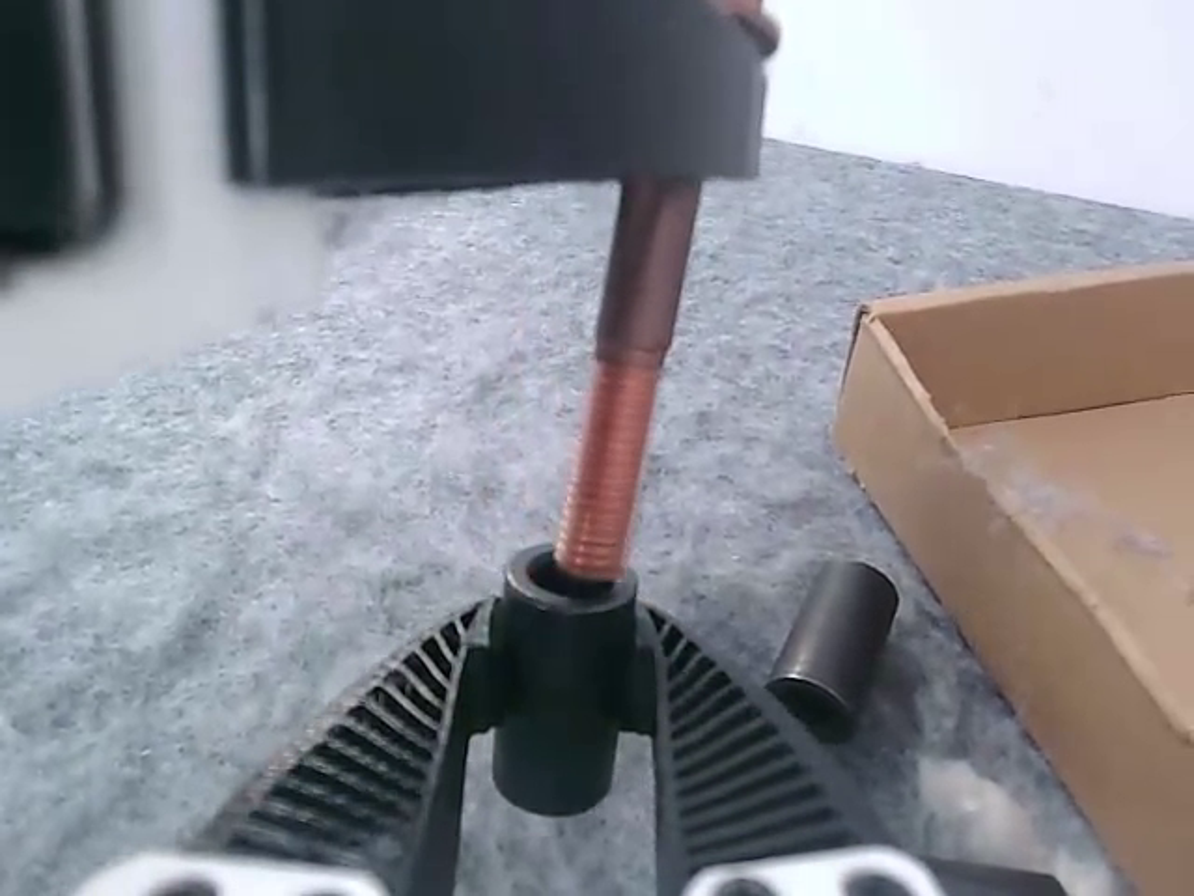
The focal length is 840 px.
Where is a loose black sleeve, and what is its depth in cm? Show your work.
Location: (836, 646)
Opposite edges: (793, 627), (878, 665)
Size in pixels = √((878 - 793)² + (665 - 627)²) = 93 px
True size ≈ 1.8 cm
Distance from the camera = focal length × true size / size in pixels = 840 × 1.8 / 93 = 16.3 cm
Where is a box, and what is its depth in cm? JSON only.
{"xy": [972, 486], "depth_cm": 16.5}
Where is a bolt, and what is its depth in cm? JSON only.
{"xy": [620, 422], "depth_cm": 10.5}
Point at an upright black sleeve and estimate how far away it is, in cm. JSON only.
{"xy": [556, 693], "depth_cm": 11.1}
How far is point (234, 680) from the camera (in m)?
0.175
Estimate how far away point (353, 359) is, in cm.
28.0
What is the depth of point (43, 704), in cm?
17.1
